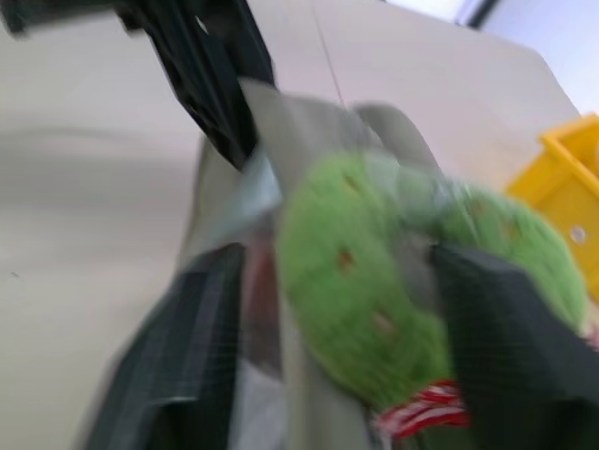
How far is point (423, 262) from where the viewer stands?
0.104m

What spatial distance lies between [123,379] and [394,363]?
5.4 centimetres

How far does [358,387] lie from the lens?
94mm

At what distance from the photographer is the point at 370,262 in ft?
0.325

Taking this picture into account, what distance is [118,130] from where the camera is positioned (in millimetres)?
320

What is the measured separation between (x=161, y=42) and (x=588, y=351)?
15.8 centimetres

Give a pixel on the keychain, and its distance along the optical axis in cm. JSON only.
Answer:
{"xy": [374, 289], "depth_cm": 9.7}

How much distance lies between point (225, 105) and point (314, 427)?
11.2 centimetres

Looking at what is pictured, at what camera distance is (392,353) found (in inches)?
3.73

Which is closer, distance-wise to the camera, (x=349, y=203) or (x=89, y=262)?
(x=349, y=203)

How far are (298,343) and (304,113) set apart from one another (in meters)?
0.076

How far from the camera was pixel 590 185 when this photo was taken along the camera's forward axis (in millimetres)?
365

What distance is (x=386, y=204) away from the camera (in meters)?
0.109

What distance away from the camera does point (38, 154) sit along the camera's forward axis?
0.288m

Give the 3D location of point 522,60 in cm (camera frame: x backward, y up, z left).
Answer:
(-74.4, 25.6, -34.8)

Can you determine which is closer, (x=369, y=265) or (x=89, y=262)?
(x=369, y=265)

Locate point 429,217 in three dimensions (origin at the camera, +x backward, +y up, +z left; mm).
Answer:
(-113, 2, -31)
